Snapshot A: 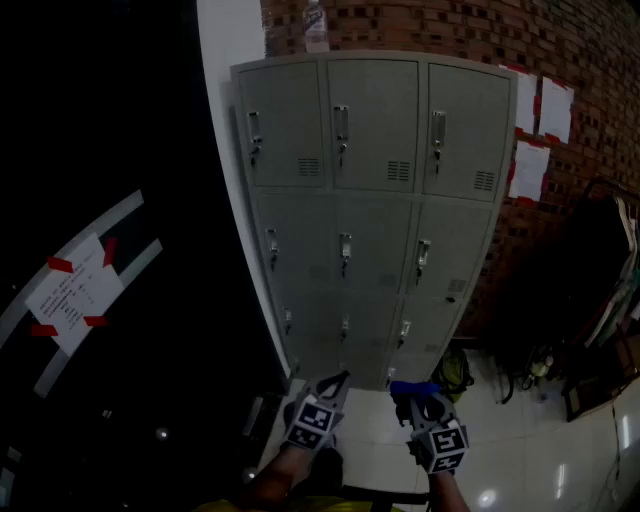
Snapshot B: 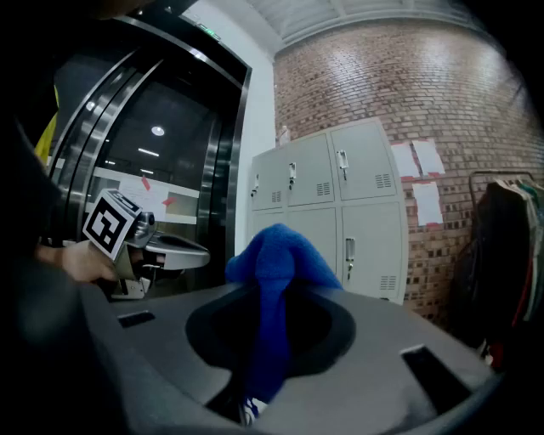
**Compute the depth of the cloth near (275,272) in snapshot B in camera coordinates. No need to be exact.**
9cm

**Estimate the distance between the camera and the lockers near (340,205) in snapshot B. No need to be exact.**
58cm

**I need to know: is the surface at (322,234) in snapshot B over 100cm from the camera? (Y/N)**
N

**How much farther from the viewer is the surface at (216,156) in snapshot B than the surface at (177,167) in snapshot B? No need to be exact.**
22cm

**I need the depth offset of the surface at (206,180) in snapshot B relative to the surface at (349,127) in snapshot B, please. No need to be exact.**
34cm

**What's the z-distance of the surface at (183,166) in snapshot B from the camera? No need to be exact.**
78cm

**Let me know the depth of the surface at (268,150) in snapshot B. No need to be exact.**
89cm

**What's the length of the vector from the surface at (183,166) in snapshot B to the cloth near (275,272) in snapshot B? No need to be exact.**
102cm

